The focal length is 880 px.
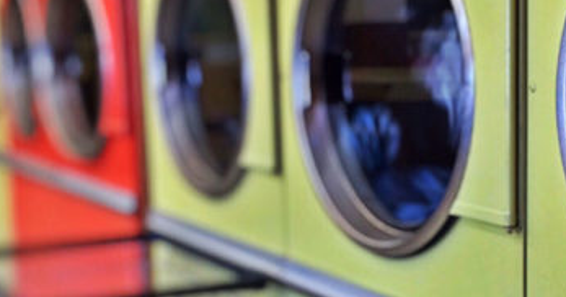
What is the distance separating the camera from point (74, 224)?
3.26 m

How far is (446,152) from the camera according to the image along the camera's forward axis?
5.47 feet

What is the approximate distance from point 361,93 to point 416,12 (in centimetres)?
25

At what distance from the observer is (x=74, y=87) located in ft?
10.7

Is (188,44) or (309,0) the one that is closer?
(309,0)

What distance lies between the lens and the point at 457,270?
1509mm

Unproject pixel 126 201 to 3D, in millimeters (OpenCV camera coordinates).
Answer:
(-493, 165, 2816)

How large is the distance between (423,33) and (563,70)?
48 centimetres

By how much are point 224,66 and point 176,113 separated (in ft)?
0.86

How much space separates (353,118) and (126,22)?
1.11 metres

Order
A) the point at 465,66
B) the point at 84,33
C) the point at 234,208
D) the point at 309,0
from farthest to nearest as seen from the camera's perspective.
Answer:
the point at 84,33
the point at 234,208
the point at 309,0
the point at 465,66

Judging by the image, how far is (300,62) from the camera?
6.17 feet

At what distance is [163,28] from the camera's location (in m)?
2.57

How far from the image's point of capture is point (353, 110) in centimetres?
188

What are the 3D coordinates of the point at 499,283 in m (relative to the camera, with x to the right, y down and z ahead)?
(0.35, 0.22, 1.42)

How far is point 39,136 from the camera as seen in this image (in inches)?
138

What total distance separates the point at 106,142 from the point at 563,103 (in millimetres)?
1946

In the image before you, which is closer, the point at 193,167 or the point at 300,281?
the point at 300,281

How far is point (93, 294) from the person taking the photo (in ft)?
8.84

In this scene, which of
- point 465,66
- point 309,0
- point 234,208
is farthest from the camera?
point 234,208

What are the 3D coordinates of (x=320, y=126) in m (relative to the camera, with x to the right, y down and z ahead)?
(0.08, -0.05, 1.89)

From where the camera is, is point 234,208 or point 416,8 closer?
point 416,8

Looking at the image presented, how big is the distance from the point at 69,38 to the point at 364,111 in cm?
173
